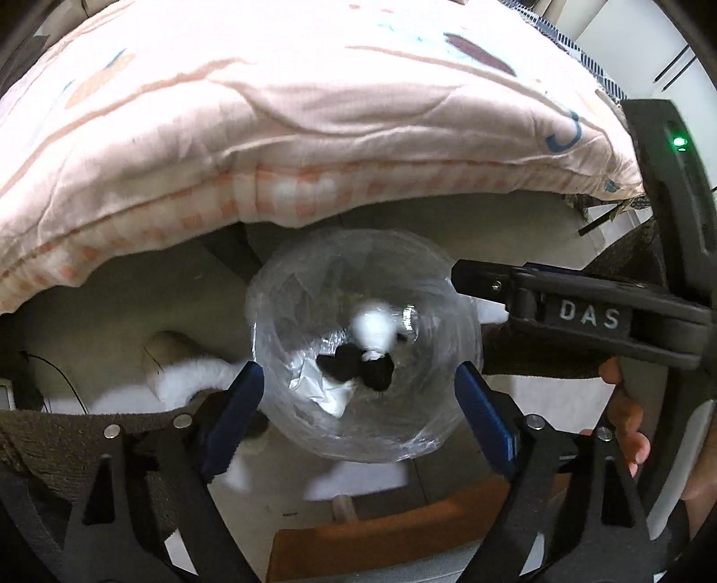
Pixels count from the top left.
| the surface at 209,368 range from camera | 32.2 cm |
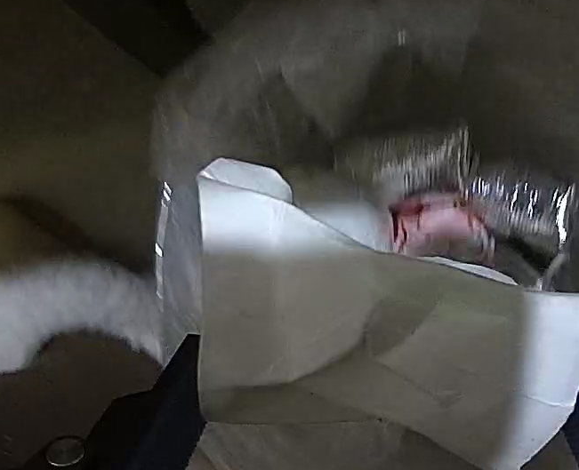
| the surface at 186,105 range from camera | 20.5 cm |
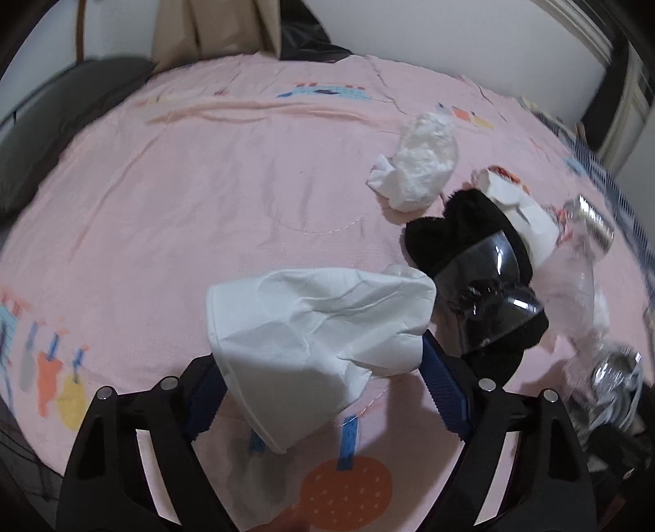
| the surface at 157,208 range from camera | 17.9 cm |
